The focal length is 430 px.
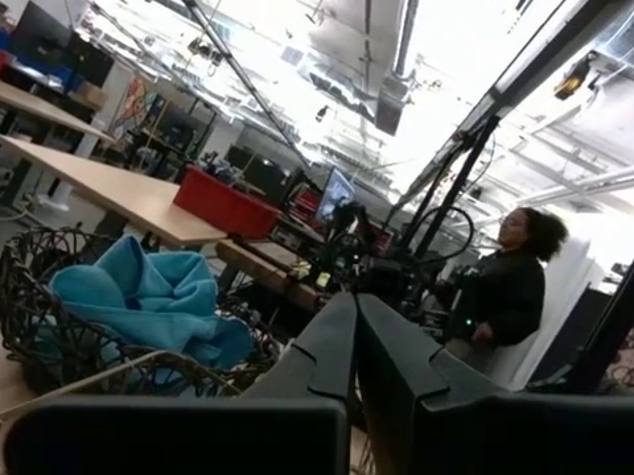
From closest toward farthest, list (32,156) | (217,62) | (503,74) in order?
1. (32,156)
2. (503,74)
3. (217,62)

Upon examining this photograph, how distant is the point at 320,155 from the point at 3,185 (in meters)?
3.401

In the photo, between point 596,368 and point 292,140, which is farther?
point 292,140

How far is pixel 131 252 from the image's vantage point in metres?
0.422

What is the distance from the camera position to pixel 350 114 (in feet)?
18.017

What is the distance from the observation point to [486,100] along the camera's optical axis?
2958 mm

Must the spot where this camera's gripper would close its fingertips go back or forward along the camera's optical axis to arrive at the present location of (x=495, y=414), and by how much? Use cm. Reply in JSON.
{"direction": "back", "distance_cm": 6.8}

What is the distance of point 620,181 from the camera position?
4.004m

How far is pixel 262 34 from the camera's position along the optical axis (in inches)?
216.60

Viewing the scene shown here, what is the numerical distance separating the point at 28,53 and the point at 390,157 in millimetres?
3933

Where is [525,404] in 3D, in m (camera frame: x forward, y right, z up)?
(0.038, 0.019, -0.015)

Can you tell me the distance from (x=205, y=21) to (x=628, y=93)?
465.5cm

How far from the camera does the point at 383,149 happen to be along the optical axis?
545.8cm

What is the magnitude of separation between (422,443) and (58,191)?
4334 mm

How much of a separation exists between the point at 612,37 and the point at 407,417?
9.733 ft

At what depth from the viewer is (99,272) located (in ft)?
1.331

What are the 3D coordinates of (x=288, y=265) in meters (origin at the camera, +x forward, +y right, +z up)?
(2.024, -0.134, -0.134)

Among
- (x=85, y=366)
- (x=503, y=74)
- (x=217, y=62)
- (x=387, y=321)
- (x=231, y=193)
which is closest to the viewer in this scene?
(x=387, y=321)

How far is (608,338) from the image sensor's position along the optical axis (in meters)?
0.692

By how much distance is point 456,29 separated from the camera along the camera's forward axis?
144.34 inches

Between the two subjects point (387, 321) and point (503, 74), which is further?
point (503, 74)

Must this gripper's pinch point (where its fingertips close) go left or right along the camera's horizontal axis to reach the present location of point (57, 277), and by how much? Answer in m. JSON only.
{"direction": "left", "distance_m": 0.242}

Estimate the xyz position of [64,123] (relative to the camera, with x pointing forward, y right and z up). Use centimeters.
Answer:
(294.0, -174.3, 78.7)

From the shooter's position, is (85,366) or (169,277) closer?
(85,366)

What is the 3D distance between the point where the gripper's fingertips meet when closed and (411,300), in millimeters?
514

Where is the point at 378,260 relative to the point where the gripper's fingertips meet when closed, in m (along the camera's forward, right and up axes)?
(0.498, 0.076, -0.013)

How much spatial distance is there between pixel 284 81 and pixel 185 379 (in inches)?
220.83
